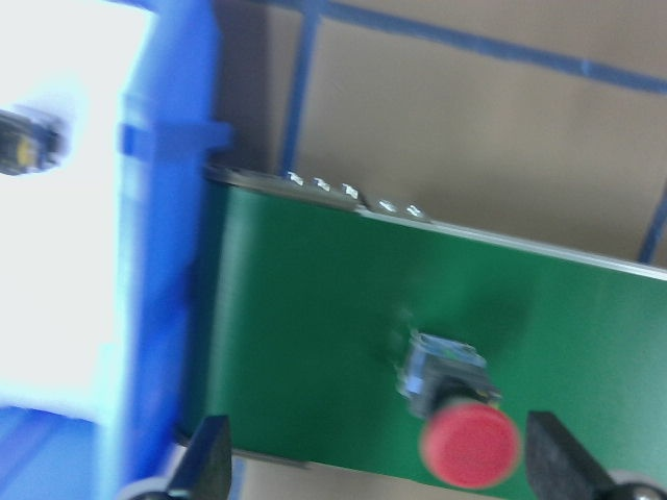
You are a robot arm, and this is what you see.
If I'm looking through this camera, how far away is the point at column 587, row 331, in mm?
259 mm

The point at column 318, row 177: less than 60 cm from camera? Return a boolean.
true

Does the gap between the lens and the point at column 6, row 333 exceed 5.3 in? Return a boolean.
true

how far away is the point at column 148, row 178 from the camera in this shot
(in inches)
7 in

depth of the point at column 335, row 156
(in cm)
31 cm

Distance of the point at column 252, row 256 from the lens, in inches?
10 in

